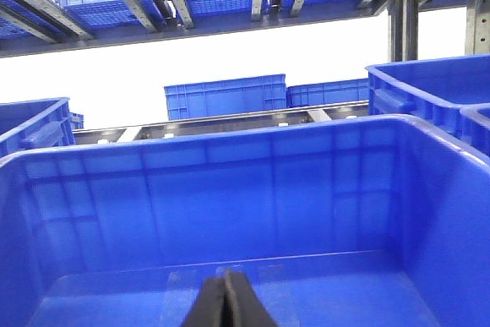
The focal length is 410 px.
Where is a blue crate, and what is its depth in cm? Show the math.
Location: (259, 93)
Edges: (167, 103), (285, 91)
Span in pixels = √((285 − 167)² + (103 − 91)²) = 119 px
Physical span ≈ 42.6 cm
Distance = focal length × physical span / span in pixels = 410 × 42.6 / 119 = 146.8 cm
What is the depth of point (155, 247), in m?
0.49
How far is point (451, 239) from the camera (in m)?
0.35
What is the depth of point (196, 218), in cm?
47.8
